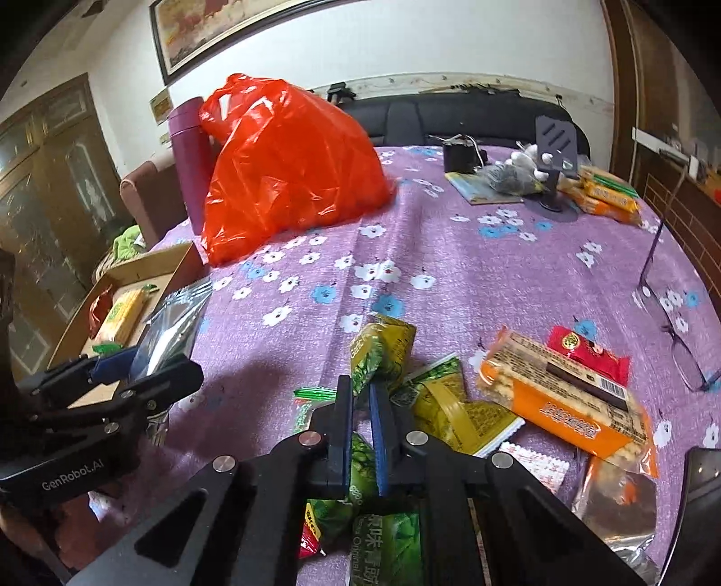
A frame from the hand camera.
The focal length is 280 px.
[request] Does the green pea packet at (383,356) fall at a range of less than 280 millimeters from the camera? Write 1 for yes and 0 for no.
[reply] 1
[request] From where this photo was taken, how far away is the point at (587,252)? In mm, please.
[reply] About 211 millimeters
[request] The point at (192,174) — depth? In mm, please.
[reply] About 334 millimeters
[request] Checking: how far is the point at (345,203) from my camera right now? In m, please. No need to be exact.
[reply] About 0.30 meters
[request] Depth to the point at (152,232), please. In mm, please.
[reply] About 1086 millimeters
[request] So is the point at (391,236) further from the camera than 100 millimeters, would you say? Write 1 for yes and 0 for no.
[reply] 1
